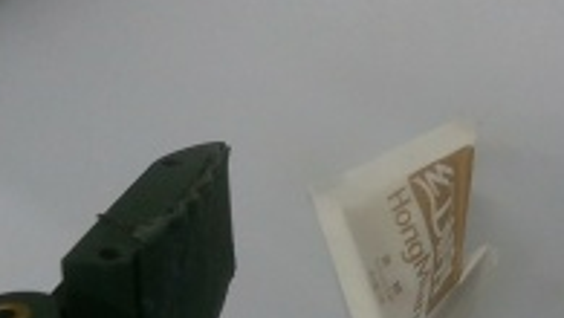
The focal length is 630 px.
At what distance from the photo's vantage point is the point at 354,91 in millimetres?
200

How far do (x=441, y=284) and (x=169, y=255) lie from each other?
74mm

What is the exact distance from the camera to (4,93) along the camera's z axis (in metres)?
0.214

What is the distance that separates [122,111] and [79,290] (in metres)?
0.140

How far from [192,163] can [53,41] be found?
0.497 ft

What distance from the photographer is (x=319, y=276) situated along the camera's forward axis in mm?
167

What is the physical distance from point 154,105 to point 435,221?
3.90 inches

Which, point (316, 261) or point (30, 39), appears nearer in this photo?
point (316, 261)

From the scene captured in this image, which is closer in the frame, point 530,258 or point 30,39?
point 530,258

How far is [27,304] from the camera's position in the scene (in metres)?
0.071

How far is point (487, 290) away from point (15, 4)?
0.190 metres

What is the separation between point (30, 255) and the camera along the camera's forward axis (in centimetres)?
18.0

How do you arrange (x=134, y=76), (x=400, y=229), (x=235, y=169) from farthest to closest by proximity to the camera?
(x=134, y=76)
(x=235, y=169)
(x=400, y=229)

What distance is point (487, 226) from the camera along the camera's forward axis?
169 mm

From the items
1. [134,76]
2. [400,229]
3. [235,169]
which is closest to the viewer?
[400,229]

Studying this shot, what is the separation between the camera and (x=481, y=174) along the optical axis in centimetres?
17.8

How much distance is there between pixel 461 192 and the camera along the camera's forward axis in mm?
144

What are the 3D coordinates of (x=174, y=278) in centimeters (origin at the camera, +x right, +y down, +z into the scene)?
(-1.2, 1.4, 7.9)

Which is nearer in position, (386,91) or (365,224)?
(365,224)

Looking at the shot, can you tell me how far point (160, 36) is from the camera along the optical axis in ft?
0.729

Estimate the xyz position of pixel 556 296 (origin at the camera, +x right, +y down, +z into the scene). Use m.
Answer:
(0.071, 0.036, 0.156)

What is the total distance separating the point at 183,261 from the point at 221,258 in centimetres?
1.5

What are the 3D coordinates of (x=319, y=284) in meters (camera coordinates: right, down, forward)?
(0.010, 0.033, 0.166)
